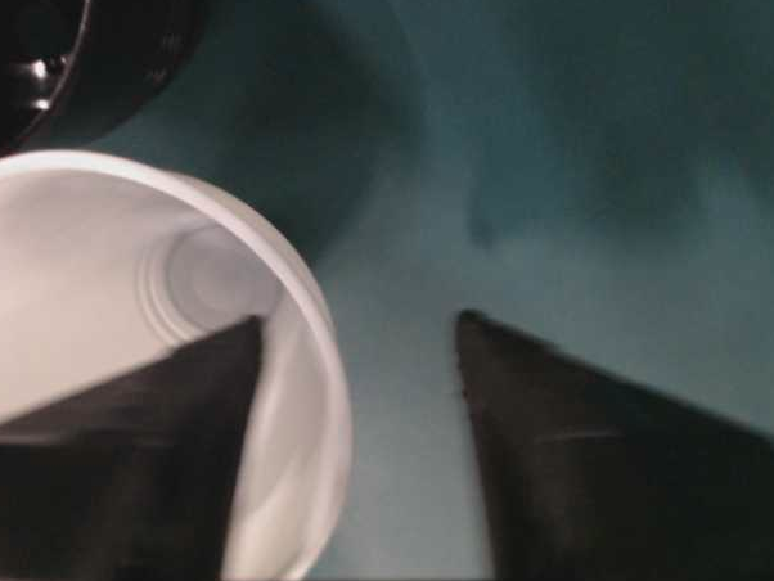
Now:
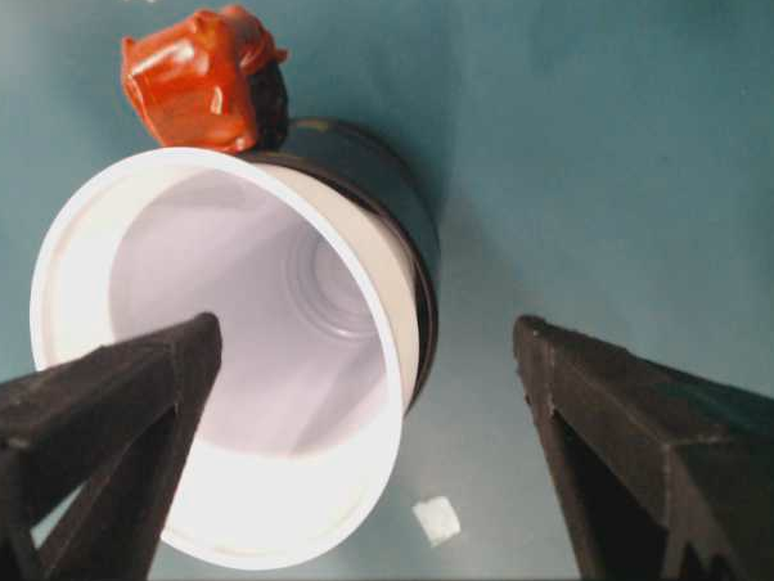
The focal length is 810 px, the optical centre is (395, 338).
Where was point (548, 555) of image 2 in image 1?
[415, 428]
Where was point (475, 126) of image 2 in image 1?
out of view
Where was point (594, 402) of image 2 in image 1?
on the gripper
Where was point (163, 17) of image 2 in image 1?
out of view
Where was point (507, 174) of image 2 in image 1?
out of view
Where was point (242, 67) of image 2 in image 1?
out of view
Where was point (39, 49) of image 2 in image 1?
out of view
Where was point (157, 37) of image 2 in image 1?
out of view
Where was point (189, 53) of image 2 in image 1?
out of view
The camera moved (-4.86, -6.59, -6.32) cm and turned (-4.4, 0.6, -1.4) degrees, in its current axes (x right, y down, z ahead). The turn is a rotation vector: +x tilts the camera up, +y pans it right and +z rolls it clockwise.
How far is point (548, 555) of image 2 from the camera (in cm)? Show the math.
In image 1: (415, 428)
Lens distortion: small
With the camera's turn undone = (415, 428) rotated by (4.4, -0.6, 1.4) degrees = (405, 366)
Shift in y = 366 − 555 = -189 px
Pixels from centre = 366 − 338 = 28 px
Depth = (focal length × move down − pixels from centre × move ahead) / shift = (810 × (-6.59) − 28 × (-6.32)) / (-189) = (-5337.9 − (-176.96)) / (-189) = -5160.94 / (-189) = 27.3 cm
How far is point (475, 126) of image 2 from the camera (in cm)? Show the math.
In image 1: out of view, so can't triangulate
Depth ≈ 21.6 cm
